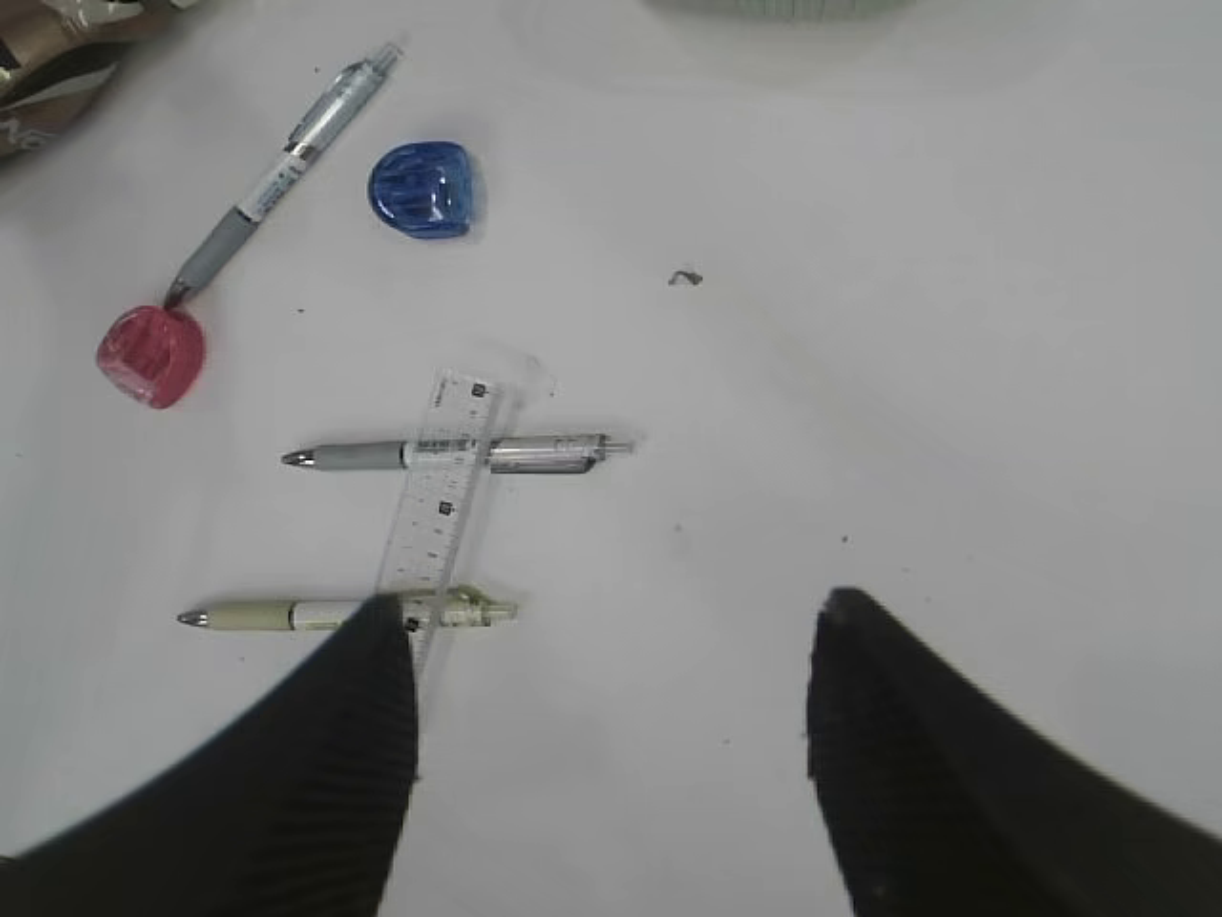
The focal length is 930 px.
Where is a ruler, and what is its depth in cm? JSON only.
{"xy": [461, 415], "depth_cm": 38.4}
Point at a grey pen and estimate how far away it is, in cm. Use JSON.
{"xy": [363, 77], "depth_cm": 39.5}
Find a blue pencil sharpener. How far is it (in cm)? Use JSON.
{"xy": [422, 186], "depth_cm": 38.0}
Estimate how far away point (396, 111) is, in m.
0.400
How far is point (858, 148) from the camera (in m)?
0.366
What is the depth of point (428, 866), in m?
0.397
